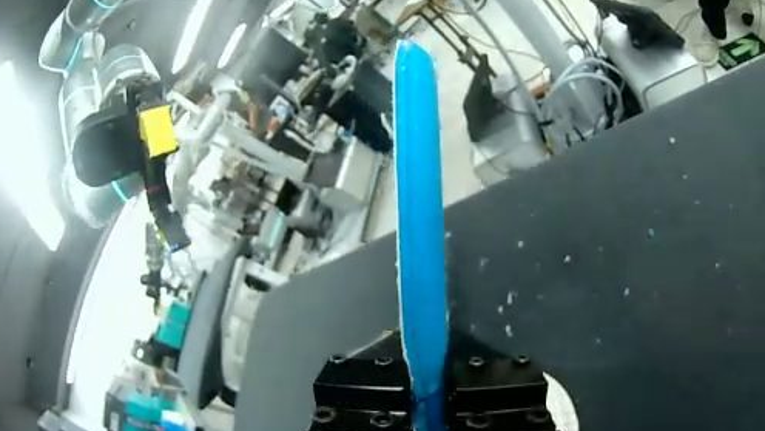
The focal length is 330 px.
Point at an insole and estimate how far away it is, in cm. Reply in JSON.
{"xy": [420, 220], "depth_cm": 8.3}
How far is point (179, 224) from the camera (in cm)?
22.7
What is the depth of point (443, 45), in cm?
263.7
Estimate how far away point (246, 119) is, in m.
1.871
